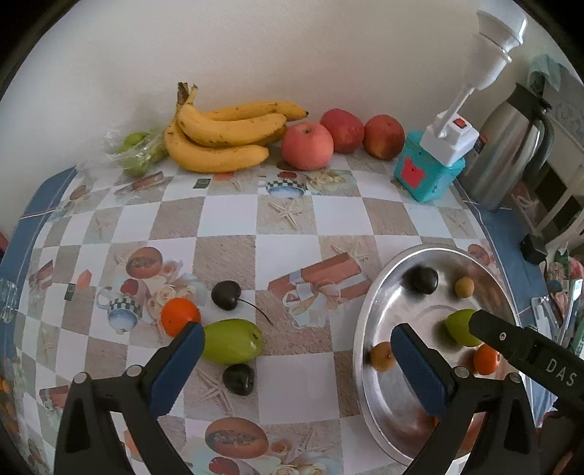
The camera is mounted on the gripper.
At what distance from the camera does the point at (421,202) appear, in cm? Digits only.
29.1
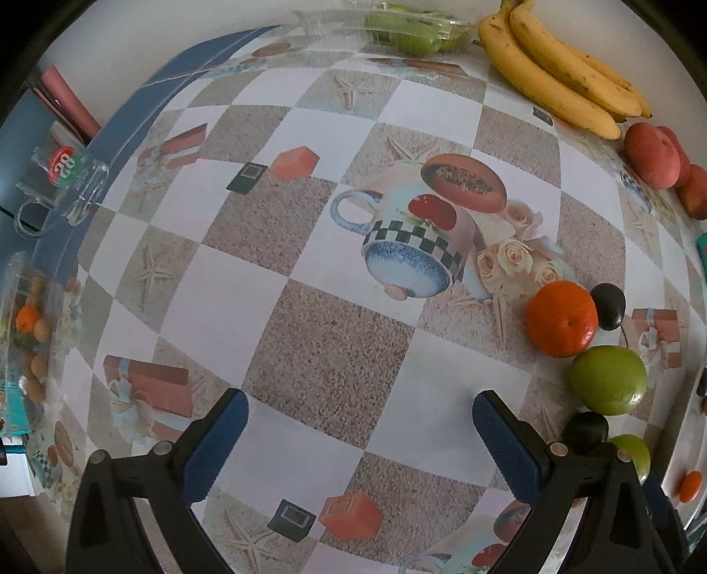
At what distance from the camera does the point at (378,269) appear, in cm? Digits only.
13.0
